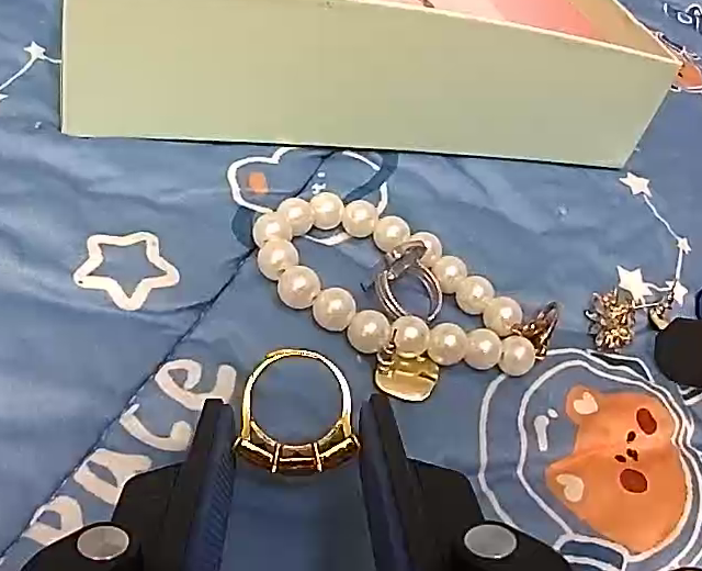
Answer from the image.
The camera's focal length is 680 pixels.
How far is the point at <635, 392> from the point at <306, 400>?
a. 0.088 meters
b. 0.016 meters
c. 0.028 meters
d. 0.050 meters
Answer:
a. 0.088 meters
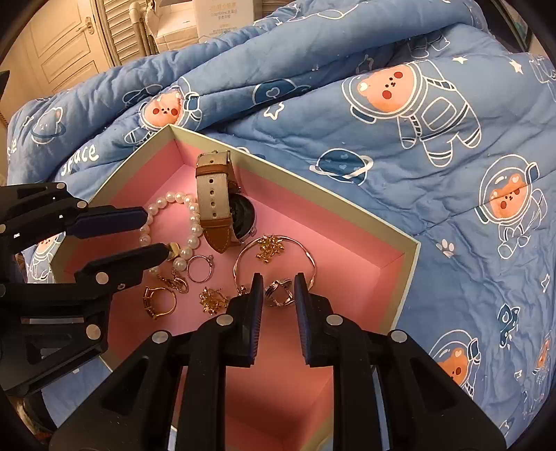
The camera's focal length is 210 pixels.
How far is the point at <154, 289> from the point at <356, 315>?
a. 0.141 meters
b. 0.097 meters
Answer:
a. 0.141 meters
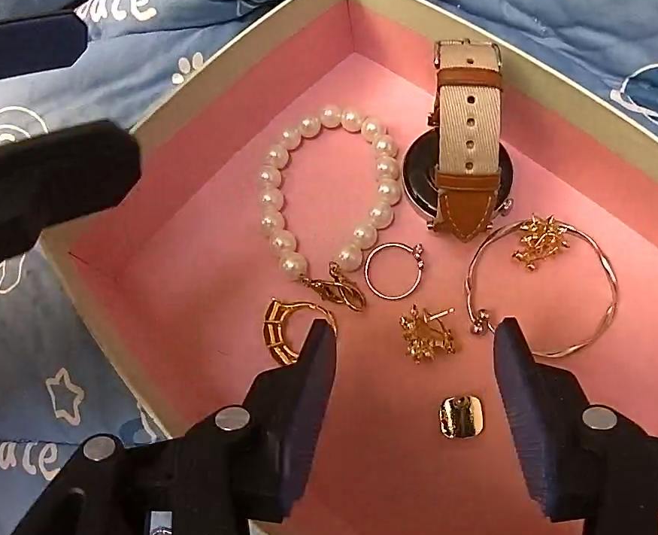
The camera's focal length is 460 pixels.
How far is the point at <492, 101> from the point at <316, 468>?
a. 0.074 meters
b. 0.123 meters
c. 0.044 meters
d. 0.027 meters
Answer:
b. 0.123 meters
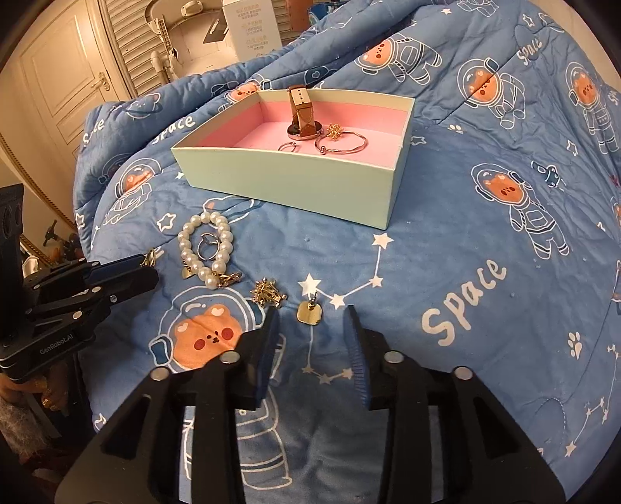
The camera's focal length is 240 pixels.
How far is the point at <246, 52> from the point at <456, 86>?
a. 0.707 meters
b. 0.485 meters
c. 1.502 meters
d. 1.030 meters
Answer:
b. 0.485 meters
